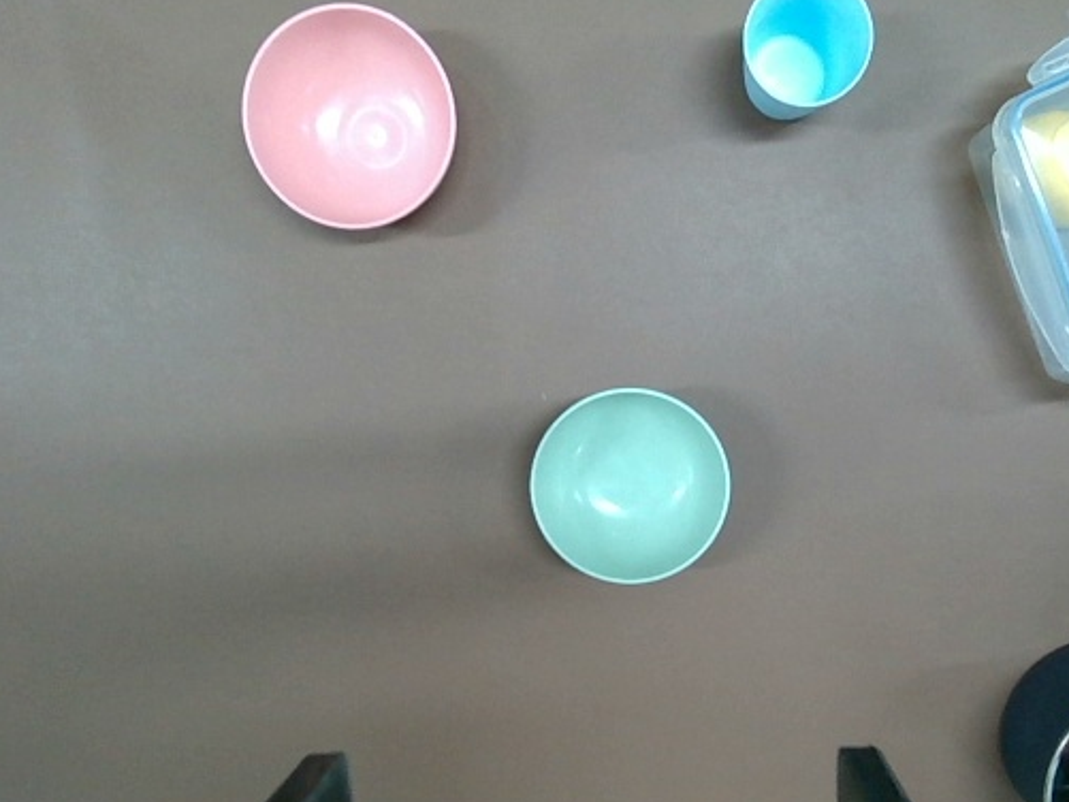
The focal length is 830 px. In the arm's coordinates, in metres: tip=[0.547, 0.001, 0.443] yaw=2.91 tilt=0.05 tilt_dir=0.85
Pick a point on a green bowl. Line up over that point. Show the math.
Green bowl: at (630, 466)
Spot straight below the gripper: (645, 445)
Offset right in the image: about -0.011 m
Offset up in the image: about -0.015 m
Image right, in the arm's axes = (cos(yaw), sin(yaw)) = (cos(2.91), sin(2.91)) = (-0.973, 0.230)
Image up, in the arm's axes = (-sin(yaw), cos(yaw)) = (-0.230, -0.973)
Move = offset right * image right + offset up * image up = -0.011 * (-0.973, 0.230) + (-0.015) * (-0.230, -0.973) = (0.014, 0.012) m
New position = tip + move = (0.547, 0.001) + (0.014, 0.012) = (0.561, 0.013) m
Length of the move = sqrt(0.014^2 + 0.012^2) = 0.018 m
Lined up before moving (within 0.02 m)? 0.018 < 0.02, so yes
